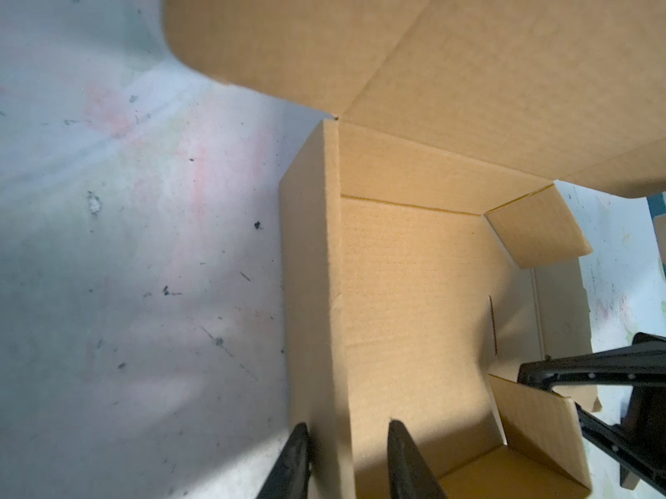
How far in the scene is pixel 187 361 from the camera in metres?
0.105

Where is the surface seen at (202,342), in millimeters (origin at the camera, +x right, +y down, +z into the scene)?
(-49, 34, 108)

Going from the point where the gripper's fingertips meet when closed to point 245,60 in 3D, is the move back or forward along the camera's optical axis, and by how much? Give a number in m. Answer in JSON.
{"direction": "back", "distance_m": 0.032}

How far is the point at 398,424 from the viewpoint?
0.086 metres

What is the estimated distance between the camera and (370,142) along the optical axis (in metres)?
0.100

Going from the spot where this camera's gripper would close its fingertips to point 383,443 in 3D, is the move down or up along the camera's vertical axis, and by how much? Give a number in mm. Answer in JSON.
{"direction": "down", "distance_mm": 34}

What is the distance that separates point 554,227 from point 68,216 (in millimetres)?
251

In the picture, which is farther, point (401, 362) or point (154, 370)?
point (401, 362)

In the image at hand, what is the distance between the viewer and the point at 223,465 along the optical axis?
4.09 inches

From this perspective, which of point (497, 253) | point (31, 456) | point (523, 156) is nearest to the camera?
point (31, 456)

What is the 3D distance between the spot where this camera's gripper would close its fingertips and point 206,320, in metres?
0.065

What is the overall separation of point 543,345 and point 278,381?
0.700 ft

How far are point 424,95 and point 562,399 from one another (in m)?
0.156

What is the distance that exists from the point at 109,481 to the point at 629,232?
51.8cm

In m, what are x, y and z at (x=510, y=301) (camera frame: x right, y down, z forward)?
(0.134, 0.037, 0.200)

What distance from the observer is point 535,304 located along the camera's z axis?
0.706 ft

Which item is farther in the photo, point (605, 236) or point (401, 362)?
point (605, 236)

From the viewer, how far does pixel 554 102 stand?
3.10 inches

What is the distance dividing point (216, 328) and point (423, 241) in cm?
11.9

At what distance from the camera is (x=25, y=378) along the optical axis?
8.7 cm

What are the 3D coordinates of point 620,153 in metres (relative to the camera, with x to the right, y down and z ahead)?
(0.122, -0.038, 0.114)

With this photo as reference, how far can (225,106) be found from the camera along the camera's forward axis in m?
0.127

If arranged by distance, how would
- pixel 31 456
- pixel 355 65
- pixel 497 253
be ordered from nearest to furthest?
1. pixel 355 65
2. pixel 31 456
3. pixel 497 253

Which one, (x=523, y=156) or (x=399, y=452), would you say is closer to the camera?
(x=399, y=452)

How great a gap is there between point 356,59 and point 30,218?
10.9 cm

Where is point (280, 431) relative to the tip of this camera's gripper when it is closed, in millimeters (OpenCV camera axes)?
(-28, 15, 23)

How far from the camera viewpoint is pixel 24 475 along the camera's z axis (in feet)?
0.273
